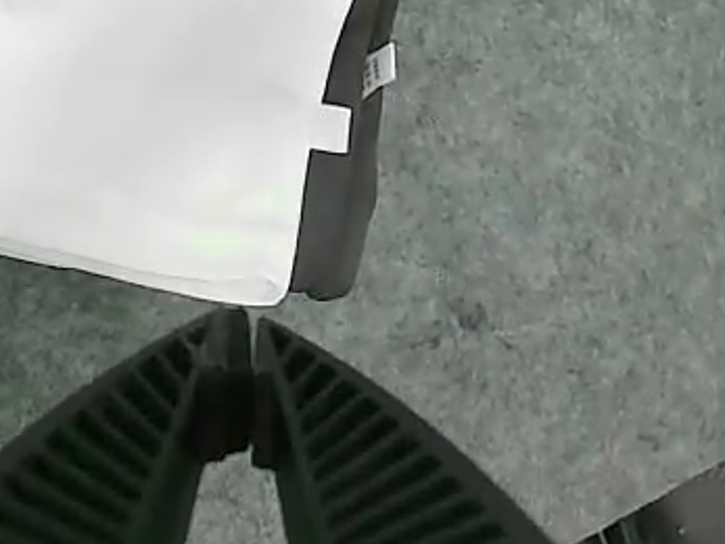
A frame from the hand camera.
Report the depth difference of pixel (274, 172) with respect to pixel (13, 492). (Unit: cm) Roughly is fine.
17cm
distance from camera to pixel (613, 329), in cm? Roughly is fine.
41cm
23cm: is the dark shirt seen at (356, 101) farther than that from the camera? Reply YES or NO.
YES
